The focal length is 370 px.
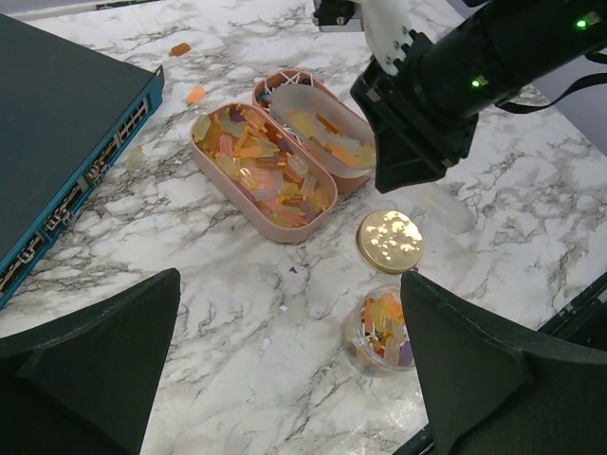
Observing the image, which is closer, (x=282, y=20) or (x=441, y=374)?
(x=441, y=374)

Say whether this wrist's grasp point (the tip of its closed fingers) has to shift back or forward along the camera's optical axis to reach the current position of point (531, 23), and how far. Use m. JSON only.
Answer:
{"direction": "forward", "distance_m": 0.049}

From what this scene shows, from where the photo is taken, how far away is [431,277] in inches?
17.97

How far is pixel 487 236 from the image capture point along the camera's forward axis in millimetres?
503

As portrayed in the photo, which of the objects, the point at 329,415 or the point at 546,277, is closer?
the point at 329,415

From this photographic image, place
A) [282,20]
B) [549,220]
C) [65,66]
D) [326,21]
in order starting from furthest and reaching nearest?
1. [282,20]
2. [549,220]
3. [65,66]
4. [326,21]

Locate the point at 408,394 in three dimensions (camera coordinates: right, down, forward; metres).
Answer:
(0.106, 0.170, 0.387)

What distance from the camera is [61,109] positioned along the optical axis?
1.345 ft

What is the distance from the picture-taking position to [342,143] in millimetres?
501

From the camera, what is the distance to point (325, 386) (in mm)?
375

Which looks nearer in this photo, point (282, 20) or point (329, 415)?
point (329, 415)

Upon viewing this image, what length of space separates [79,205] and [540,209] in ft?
2.005

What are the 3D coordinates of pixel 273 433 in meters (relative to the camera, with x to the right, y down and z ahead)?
(-0.031, 0.189, 0.346)

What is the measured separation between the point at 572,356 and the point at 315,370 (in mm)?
340

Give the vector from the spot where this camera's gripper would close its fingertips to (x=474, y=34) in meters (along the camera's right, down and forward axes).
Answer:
(0.108, -0.138, 0.073)

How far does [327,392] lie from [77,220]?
1.061ft

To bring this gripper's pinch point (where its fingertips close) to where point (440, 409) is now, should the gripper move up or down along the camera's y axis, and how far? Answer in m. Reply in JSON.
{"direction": "down", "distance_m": 0.032}

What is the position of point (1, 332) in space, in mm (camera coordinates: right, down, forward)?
(-282, 93, 340)

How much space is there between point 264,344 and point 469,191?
362 millimetres

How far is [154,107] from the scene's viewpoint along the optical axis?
0.481 meters

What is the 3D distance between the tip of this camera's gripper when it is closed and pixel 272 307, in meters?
0.261

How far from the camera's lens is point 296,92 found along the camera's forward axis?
511mm

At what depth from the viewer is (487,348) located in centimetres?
7.8

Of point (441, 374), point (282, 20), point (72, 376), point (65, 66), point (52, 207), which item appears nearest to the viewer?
point (72, 376)

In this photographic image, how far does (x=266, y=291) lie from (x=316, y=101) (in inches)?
10.73

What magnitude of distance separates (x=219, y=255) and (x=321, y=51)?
1.302 ft

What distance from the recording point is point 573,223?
0.546 m
